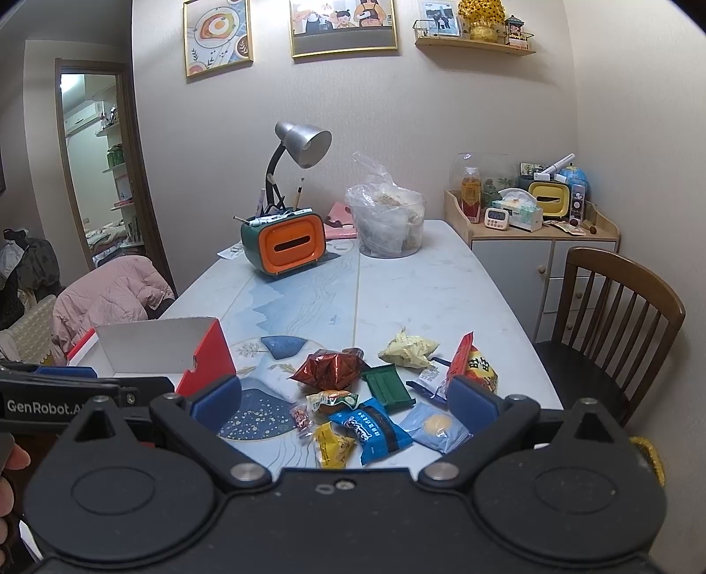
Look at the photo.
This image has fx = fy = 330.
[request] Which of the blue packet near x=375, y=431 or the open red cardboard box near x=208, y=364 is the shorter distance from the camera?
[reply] blue packet
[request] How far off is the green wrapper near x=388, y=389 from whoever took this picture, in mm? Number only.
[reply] 440
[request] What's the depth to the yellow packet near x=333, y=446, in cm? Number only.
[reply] 33.5
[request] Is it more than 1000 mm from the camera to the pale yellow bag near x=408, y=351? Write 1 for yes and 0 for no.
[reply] 0
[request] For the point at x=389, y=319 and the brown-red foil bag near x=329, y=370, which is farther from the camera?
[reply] point at x=389, y=319
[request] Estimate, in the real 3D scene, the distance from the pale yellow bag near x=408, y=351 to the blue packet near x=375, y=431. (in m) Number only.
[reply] 0.148
